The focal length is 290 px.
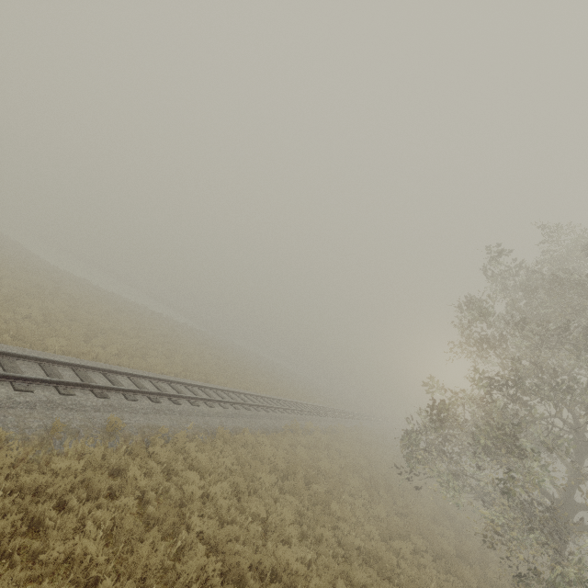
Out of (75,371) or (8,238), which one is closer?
(75,371)

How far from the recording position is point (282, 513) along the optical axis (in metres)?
9.30

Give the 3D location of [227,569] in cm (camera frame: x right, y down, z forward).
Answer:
(-132, 547, 584)

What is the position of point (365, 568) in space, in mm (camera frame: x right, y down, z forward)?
(2019, 7776, 8336)

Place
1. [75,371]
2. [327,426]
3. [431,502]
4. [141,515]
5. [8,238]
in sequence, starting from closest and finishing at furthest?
1. [141,515]
2. [75,371]
3. [431,502]
4. [327,426]
5. [8,238]

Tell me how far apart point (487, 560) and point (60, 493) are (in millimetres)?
18338

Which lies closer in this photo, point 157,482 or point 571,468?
point 157,482

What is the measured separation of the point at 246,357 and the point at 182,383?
1190 inches

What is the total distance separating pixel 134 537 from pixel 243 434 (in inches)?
321

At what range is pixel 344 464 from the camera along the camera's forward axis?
54.8 feet

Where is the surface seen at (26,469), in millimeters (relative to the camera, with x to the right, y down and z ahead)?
(-5619, 3672, 6168)

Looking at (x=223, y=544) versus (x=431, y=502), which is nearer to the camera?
(x=223, y=544)

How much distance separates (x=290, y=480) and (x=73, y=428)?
7.62 metres

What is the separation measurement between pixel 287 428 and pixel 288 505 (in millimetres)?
7729

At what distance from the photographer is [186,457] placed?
9.56 meters

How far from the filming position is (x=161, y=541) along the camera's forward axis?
20.7 ft

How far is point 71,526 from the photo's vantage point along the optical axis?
530cm

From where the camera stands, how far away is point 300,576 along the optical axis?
6707mm

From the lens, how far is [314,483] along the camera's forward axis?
484 inches

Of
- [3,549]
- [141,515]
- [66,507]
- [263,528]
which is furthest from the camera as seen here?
[263,528]
